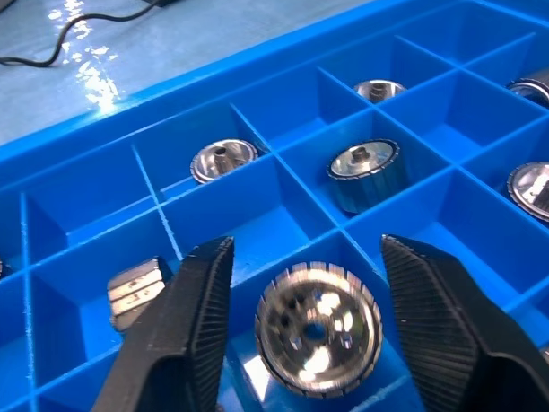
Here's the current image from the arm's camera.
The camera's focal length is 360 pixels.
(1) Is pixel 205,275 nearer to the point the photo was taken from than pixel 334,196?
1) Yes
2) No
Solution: 1)
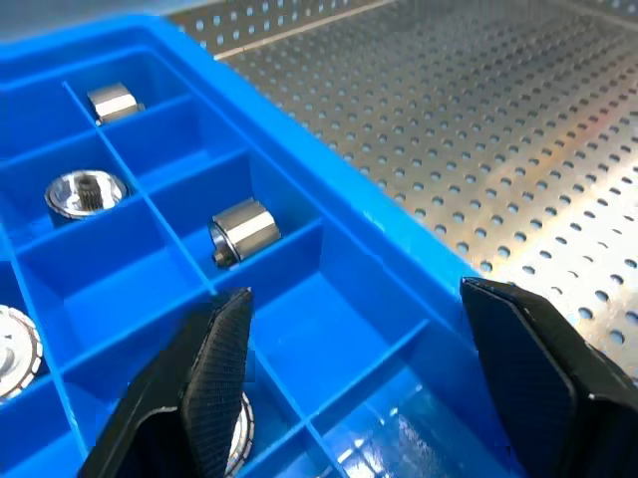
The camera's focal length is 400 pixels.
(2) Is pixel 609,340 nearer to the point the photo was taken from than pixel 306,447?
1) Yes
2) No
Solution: 2)
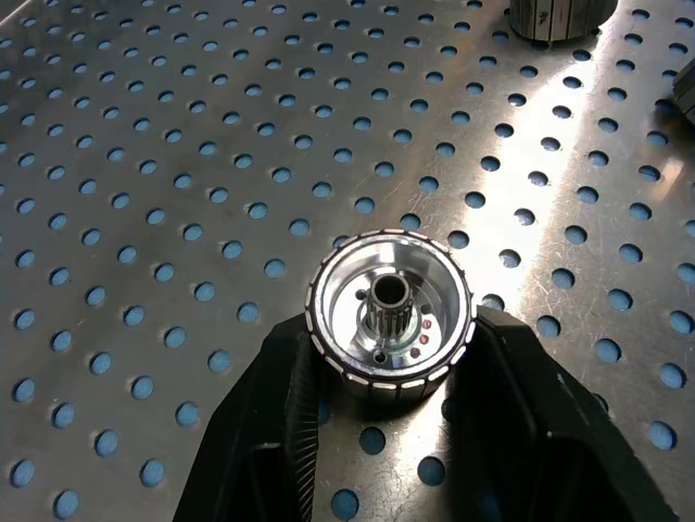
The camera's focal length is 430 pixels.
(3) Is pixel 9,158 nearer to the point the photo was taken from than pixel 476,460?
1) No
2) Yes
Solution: 1)
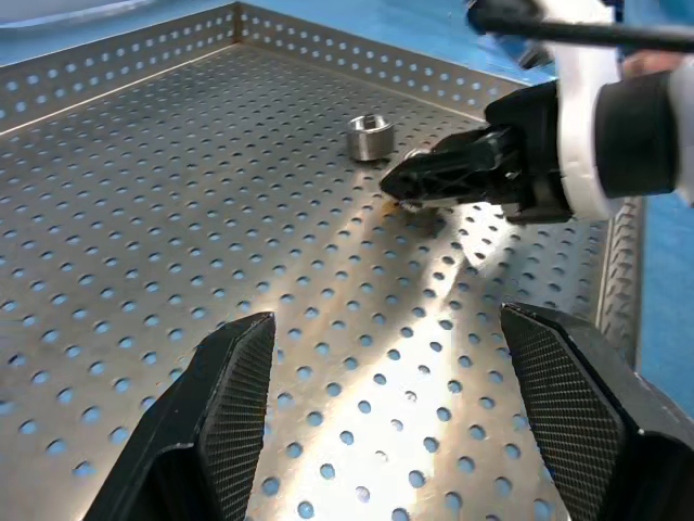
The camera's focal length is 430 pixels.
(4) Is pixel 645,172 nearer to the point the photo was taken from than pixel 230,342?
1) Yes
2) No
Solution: 2)
